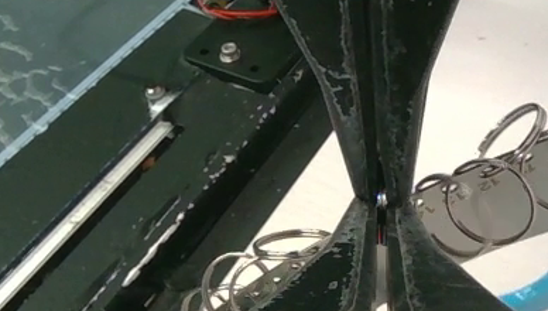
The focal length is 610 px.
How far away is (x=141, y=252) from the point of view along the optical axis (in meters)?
0.334

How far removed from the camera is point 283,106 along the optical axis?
1.264ft

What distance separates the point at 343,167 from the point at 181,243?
97 mm

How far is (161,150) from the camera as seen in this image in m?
0.379

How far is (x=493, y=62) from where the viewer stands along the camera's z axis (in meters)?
0.376

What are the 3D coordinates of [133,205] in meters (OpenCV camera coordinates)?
(-0.075, 0.027, 0.354)

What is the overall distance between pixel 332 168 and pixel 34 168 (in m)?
0.174

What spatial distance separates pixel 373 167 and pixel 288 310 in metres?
0.049

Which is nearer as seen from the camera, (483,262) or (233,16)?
(483,262)

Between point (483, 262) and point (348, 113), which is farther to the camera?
point (483, 262)

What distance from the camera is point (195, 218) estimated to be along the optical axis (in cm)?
34.7

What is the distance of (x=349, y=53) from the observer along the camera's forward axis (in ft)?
0.328

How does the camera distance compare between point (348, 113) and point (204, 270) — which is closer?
point (348, 113)

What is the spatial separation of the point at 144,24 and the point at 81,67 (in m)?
0.054

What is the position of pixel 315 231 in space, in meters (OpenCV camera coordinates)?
(0.023, 0.040, 0.322)

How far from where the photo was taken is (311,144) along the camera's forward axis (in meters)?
0.372

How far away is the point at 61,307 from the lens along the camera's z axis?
0.323m

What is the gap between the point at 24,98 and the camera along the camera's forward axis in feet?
1.399

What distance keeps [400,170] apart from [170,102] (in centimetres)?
29.5

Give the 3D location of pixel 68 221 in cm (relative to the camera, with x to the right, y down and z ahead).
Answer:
(-10.8, 3.5, 35.6)

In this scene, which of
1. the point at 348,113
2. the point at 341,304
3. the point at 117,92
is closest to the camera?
the point at 341,304

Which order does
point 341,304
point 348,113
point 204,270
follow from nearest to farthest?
point 341,304, point 348,113, point 204,270

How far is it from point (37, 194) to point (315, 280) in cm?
31.0
